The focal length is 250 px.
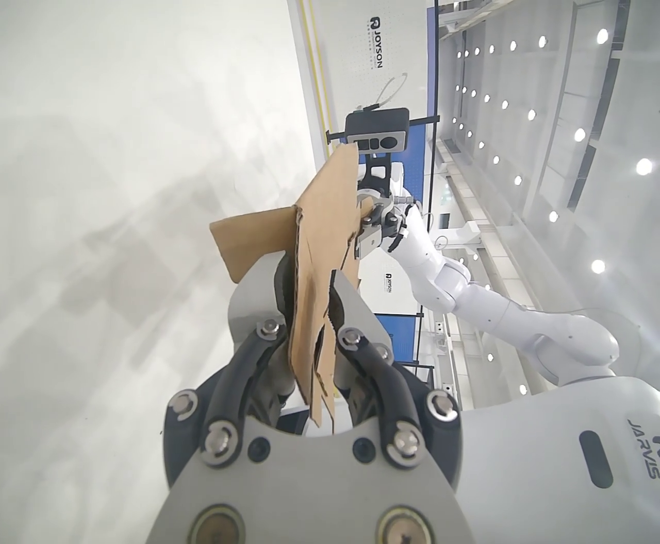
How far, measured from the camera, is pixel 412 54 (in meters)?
2.111

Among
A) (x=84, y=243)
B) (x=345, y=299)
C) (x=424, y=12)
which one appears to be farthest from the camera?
(x=424, y=12)

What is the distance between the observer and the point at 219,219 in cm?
26.7

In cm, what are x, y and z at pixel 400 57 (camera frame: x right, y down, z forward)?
(78.5, -200.5, 214.8)

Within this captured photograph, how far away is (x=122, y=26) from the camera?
15.5 cm

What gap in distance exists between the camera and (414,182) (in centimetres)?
274.4

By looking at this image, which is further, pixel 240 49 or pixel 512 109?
pixel 512 109

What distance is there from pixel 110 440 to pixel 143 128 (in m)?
0.224

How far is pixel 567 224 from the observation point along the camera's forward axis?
397.4 centimetres

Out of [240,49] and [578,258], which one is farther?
[578,258]

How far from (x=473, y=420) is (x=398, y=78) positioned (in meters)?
2.866

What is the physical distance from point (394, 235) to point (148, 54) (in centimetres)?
27.9

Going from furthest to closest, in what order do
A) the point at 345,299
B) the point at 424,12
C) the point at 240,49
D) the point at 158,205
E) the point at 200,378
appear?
the point at 424,12, the point at 240,49, the point at 200,378, the point at 158,205, the point at 345,299

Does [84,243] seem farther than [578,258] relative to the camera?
No

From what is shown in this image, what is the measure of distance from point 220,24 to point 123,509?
0.458 m

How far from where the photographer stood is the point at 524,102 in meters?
4.452

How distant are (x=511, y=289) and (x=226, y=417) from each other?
19.934 feet

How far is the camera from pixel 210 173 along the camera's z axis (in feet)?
0.824

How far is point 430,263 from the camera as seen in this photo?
50.1 cm

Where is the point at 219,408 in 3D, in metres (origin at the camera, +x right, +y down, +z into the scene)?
(-0.026, 0.035, 0.065)

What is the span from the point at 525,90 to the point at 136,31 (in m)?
6.854

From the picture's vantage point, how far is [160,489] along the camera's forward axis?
0.190 meters

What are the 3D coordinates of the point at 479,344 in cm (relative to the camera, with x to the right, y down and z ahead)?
(358.3, 147.6, 525.1)
